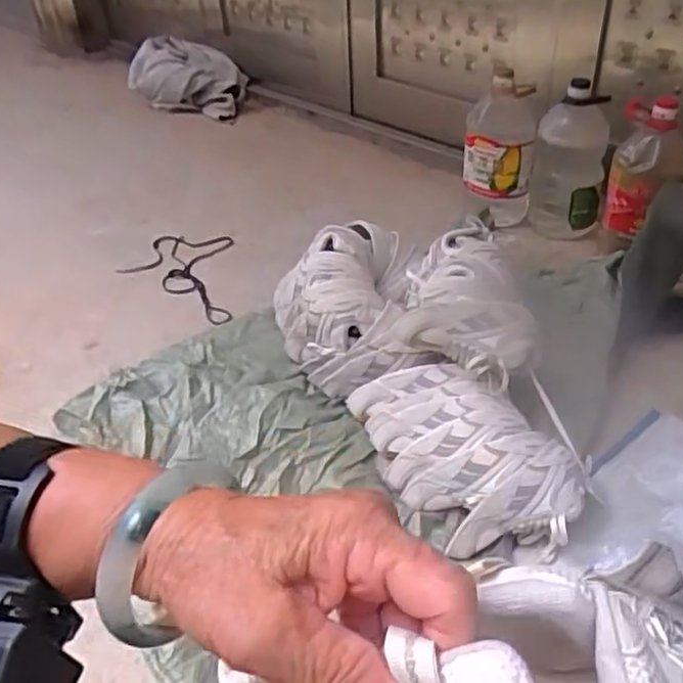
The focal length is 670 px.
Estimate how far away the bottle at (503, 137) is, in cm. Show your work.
Edge pixels: (511, 69), (495, 224)
Actual span ≈ 36.5 cm
Span in the image = √((511 - 495)² + (224 - 69)²) = 156 px
Depth = focal length · actual span / span in the image = 670 · 36.5 / 156 = 156.8 cm
